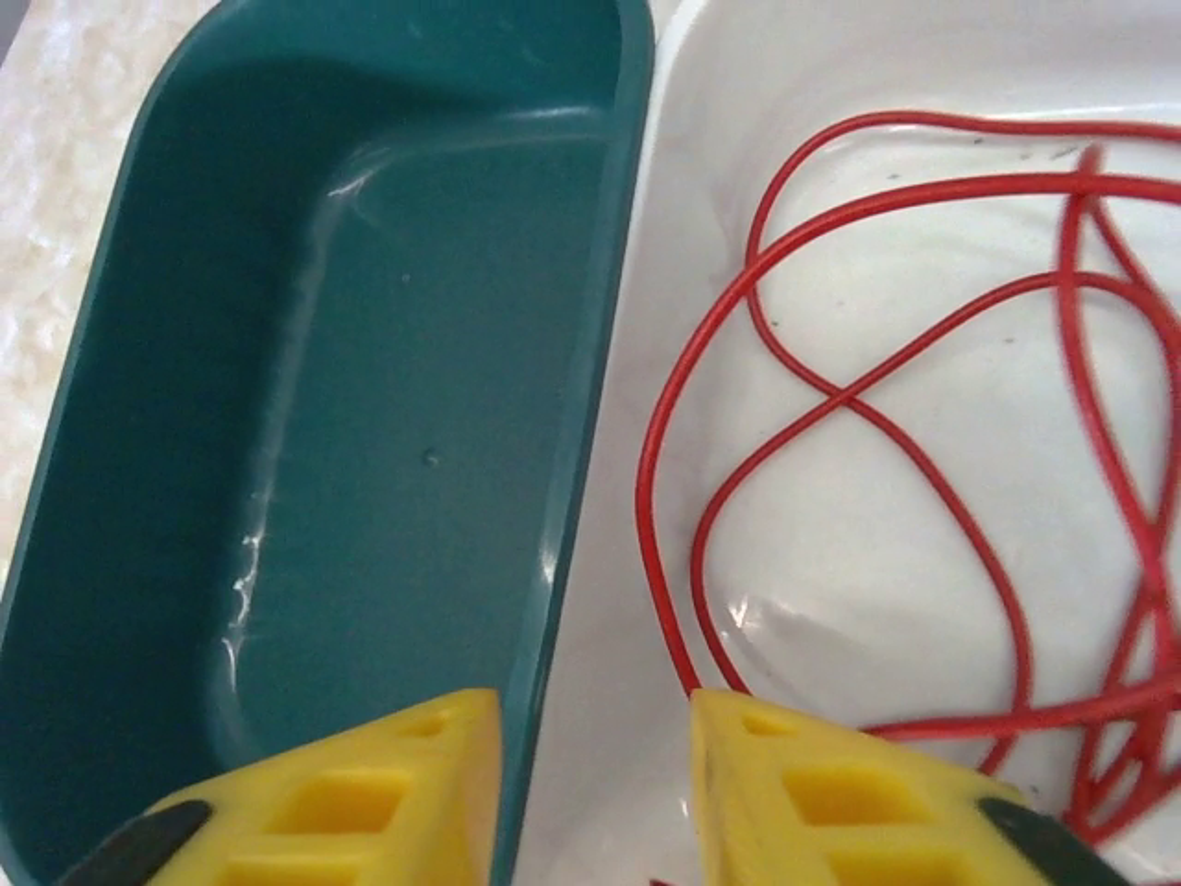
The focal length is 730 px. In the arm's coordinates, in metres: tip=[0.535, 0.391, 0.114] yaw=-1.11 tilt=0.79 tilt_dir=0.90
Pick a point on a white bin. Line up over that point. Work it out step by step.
White bin: pixel (868, 556)
Going straight down, the gripper lands at: (743, 683)
Error right in the picture ≈ 0.031 m
Error up in the picture ≈ 0.029 m
Picture right, in the arm's axes = (cos(yaw), sin(yaw)) = (cos(-1.11), sin(-1.11)) = (0.445, -0.896)
Picture up, in the arm's axes = (-sin(yaw), cos(yaw)) = (0.896, 0.445)
Move = error right × picture right + error up × picture up = 0.031 × (0.445, -0.896) + 0.029 × (0.896, 0.445) = (0.040, -0.015) m
New position = tip + move = (0.535, 0.391) + (0.040, -0.015) = (0.575, 0.376) m
Distance to move = √(0.040² + (-0.015)²) = 0.043 m
Lined up already (within 0.02 m)? 0.043 ≥ 0.02, so no
